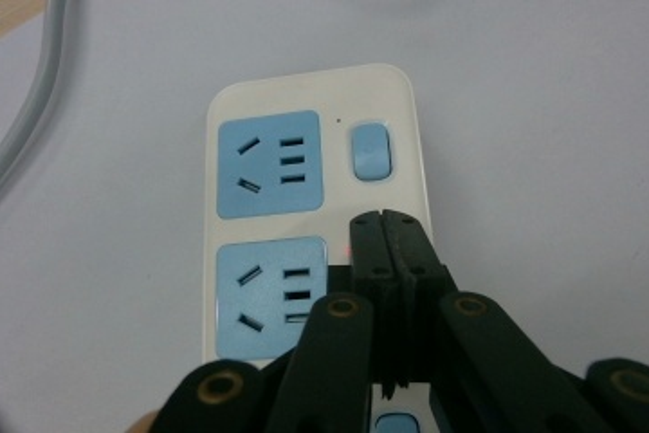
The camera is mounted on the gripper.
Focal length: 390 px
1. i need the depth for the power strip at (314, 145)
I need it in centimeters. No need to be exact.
About 13 centimeters.
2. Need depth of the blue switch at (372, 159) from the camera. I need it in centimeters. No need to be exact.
About 12 centimeters.
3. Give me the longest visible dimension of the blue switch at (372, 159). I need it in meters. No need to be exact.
About 0.02 meters.
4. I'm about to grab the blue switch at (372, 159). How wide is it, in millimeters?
About 12 millimeters.
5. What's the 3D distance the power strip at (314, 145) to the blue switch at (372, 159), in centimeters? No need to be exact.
About 2 centimeters.
